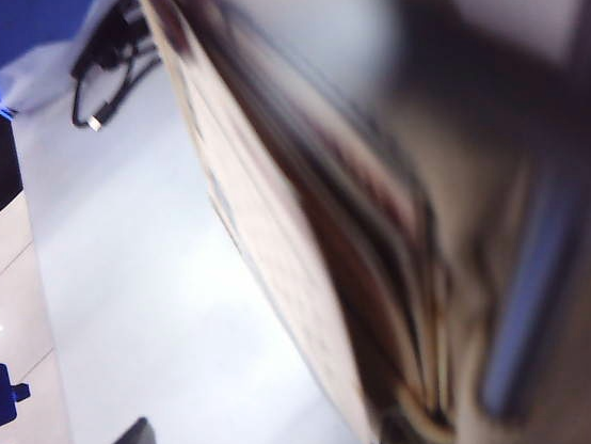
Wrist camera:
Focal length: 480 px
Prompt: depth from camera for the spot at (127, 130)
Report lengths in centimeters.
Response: 37.1 cm

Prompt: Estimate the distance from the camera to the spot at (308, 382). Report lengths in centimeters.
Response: 19.1 cm

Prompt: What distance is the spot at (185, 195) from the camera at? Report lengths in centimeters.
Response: 29.5 cm

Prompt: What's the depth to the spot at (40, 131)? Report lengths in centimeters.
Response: 46.1 cm

